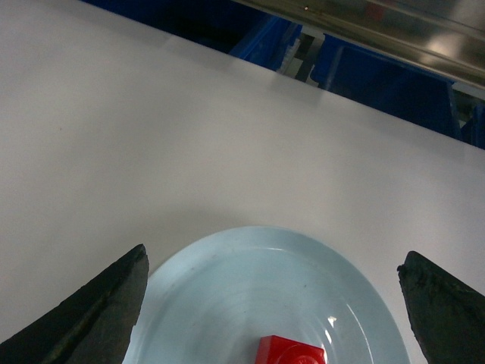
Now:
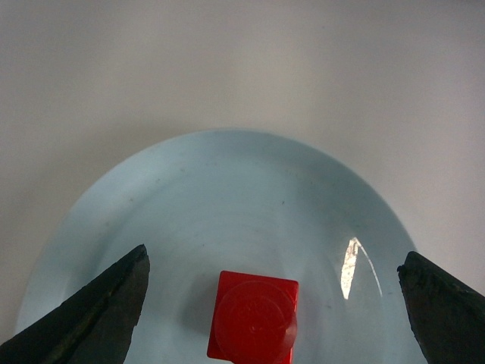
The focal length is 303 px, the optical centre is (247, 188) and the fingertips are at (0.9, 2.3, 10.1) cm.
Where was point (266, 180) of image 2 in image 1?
[294, 267]
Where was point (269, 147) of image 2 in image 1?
[300, 244]
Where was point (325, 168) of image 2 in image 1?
[338, 265]
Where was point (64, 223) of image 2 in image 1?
[147, 283]
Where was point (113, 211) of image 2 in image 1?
[179, 276]
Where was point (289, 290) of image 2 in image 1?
[321, 354]
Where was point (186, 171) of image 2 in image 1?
[236, 252]
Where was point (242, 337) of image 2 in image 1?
out of view
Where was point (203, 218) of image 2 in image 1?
[246, 290]
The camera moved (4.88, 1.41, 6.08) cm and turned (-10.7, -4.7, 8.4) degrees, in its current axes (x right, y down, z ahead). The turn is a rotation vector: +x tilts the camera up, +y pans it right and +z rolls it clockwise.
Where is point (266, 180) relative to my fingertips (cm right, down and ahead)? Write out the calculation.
Same point in image 1: (294, 267)
Lens distortion: small
Corrected for the turn = (294, 267) rotated by (10.7, 4.7, -8.4) degrees = (325, 200)
Parallax in x = 325 - 266 = 59 px
Pixels from centre = 325 - 247 = 78 px
Depth = (focal length * move right - pixels from centre * move ahead) / parallax = (303 * 4.88 - 78 * 6.08) / 59 = (1478.64 - 474.24) / 59 = 1004.4 / 59 = 17.0 cm
Right of the camera = (x - centre x) * depth / focal length = (266 - 247) * 17.0 / 303 = 1.1 cm
Down from the camera = (y - centre y) * depth / focal length = (180 - 188) * 17.0 / 303 = -0.4 cm
From the fingertips = (right, down, depth) - fingertips = (1.1, -0.4, 17.0) - (0.9, 2.3, 10.1) = (0.2, -2.7, 6.9) cm
If I closed now, would that point be between the fingertips? no
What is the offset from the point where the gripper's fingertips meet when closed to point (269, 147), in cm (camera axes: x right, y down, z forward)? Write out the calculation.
Same point in image 1: (300, 244)
Lens distortion: small
Corrected for the turn = (300, 244) rotated by (10.7, 4.7, -8.4) degrees = (329, 177)
Parallax in x = 329 - 269 = 60 px
Pixels from centre = 329 - 247 = 82 px
Depth = (focal length * move right - pixels from centre * move ahead) / parallax = (303 * 4.88 - 82 * 6.08) / 60 = (1478.64 - 498.56) / 60 = 980.08 / 60 = 16.3 cm
Right of the camera = (x - centre x) * depth / focal length = (269 - 247) * 16.3 / 303 = 1.2 cm
Down from the camera = (y - centre y) * depth / focal length = (147 - 188) * 16.3 / 303 = -2.2 cm
From the fingertips = (right, down, depth) - fingertips = (1.2, -2.2, 16.3) - (0.9, 2.3, 10.1) = (0.3, -4.5, 6.2) cm
If I closed now, would that point be between the fingertips? no
